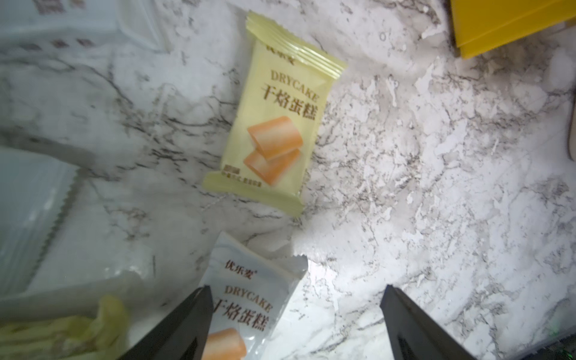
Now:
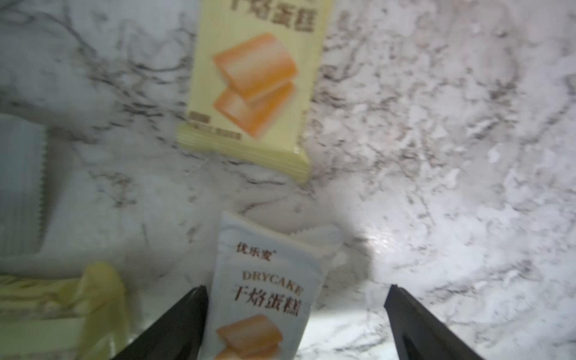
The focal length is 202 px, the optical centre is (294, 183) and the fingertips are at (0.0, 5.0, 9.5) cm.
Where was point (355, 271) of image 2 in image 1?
[327, 284]
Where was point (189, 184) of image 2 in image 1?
[203, 218]
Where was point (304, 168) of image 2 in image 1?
[299, 206]
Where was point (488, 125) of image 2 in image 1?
[406, 180]
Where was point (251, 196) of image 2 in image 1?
[254, 227]
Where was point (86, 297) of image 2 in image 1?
[106, 329]
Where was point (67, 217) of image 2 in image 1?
[70, 251]
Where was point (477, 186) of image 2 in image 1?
[401, 219]
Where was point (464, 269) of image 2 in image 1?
[395, 276]
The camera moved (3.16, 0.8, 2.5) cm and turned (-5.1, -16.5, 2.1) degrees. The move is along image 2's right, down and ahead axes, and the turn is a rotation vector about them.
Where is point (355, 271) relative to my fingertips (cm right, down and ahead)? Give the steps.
Match in image 1: (327, 284)
Lens distortion: small
Without the rotation = (327, 284) rotated by (5.1, 16.5, -2.1) degrees = (392, 268)
Disparity in x = 392 - 355 = 37 px
Pixels from centre = 392 - 294 = 98 px
Depth = (focal length * move right - pixels from centre * move ahead) / disparity = (202 * 3.16 - 98 * 2.5) / 37 = (638.32 - 245) / 37 = 393.32 / 37 = 10.6 cm
Right of the camera ≈ 3.2 cm
Down from the camera ≈ 4.4 cm
Offset = (right, down, depth) - fingertips = (3.2, 4.4, 10.6) - (0.0, 5.0, 9.5) = (3.2, -0.6, 1.1) cm
Would the fingertips close on that exact spot? maybe
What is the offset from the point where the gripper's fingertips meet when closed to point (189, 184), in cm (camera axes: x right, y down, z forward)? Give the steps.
Match in image 1: (203, 218)
Lens distortion: small
Without the rotation = (203, 218) rotated by (5.1, 16.5, -2.1) degrees = (268, 200)
Disparity in x = 268 - 189 = 79 px
Pixels from centre = 268 - 294 = -26 px
Depth = (focal length * move right - pixels from centre * move ahead) / disparity = (202 * 3.16 - (-26) * 2.5) / 79 = (638.32 - (-65)) / 79 = 703.32 / 79 = 8.9 cm
Right of the camera = (x - centre x) * depth / focal length = (189 - 294) * 8.9 / 202 = -4.6 cm
Down from the camera = (y - centre y) * depth / focal length = (184 - 183) * 8.9 / 202 = 0.0 cm
Offset = (right, down, depth) - fingertips = (-4.6, 0.0, 8.9) - (0.0, 5.0, 9.5) = (-4.6, -5.0, -0.6) cm
Would the fingertips close on that exact spot? no
